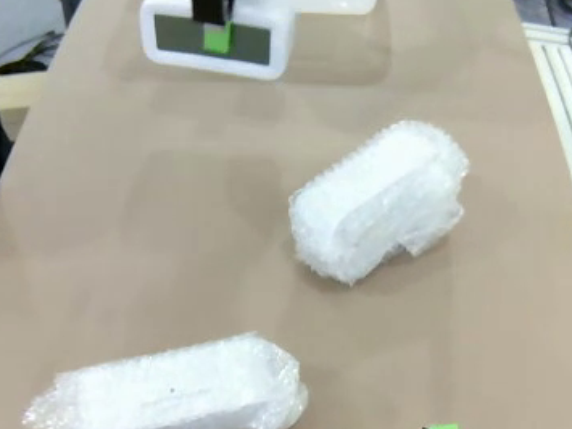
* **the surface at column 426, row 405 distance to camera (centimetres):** 43.3
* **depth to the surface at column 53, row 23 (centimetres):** 225.6
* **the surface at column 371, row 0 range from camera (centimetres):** 69.2
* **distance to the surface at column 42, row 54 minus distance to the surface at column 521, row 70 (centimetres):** 144.6
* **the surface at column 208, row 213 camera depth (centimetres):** 53.9
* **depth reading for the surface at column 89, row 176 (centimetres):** 56.9
